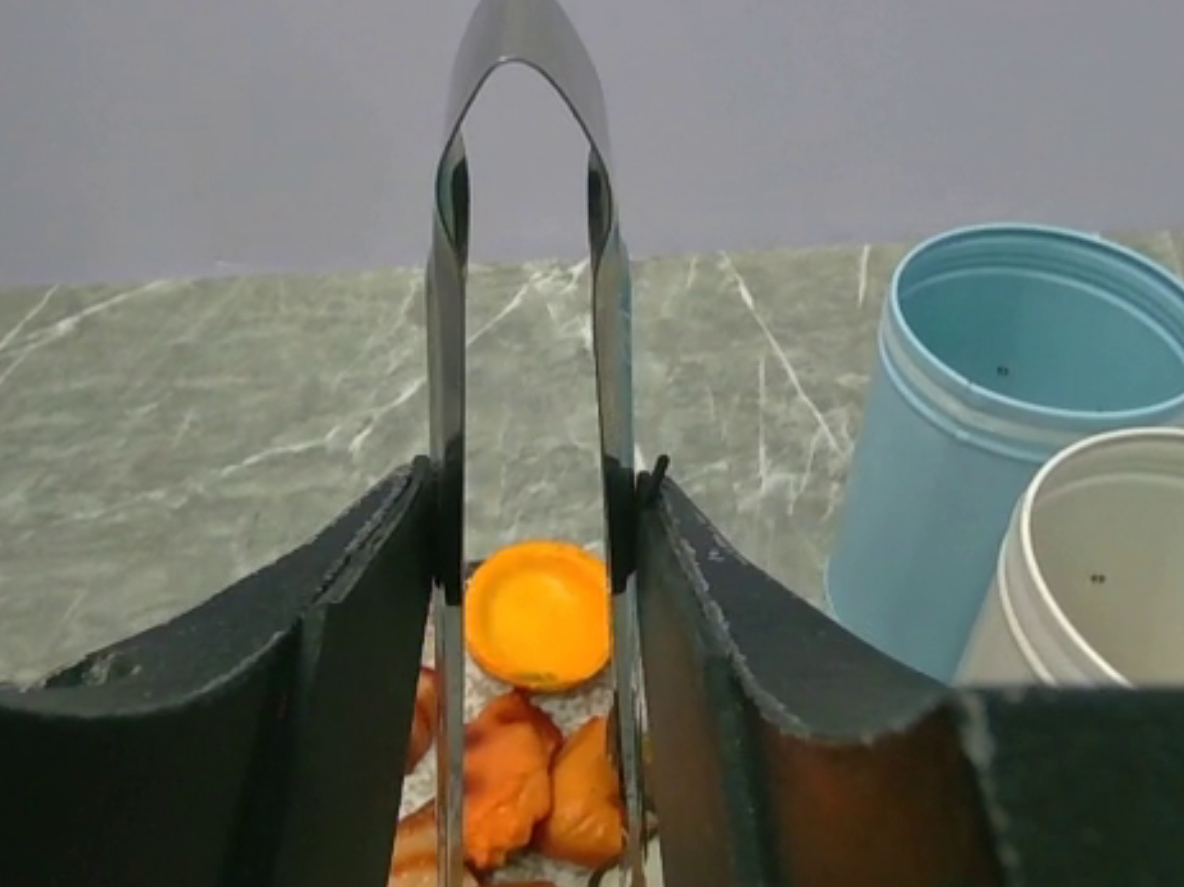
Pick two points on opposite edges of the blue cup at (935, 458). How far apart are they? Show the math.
Actual size ≈ 17.3 cm
Opposite edges: (827, 576), (1130, 250)
Apparent size = √((1130 − 827)² + (576 − 250)²) = 445 px
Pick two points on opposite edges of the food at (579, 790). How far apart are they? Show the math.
Actual size ≈ 4.5 cm
Opposite edges: (579, 729), (579, 862)
Apparent size = 862 − 729 = 133 px
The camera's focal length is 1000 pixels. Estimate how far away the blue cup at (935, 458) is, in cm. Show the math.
Distance from the camera = focal length × actual size / apparent size = 1000 × 17.3 / 445 = 38.9 cm
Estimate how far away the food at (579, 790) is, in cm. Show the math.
Distance from the camera = focal length × actual size / apparent size = 1000 × 4.5 / 133 = 33.8 cm
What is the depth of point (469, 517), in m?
0.471
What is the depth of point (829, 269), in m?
0.615
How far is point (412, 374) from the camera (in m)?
0.550
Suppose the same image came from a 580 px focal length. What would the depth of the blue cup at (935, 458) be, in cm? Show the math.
Distance from the camera = focal length × actual size / apparent size = 580 × 17.3 / 445 = 22.5 cm
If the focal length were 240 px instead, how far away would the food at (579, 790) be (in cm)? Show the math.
Distance from the camera = focal length × actual size / apparent size = 240 × 4.5 / 133 = 8.1 cm
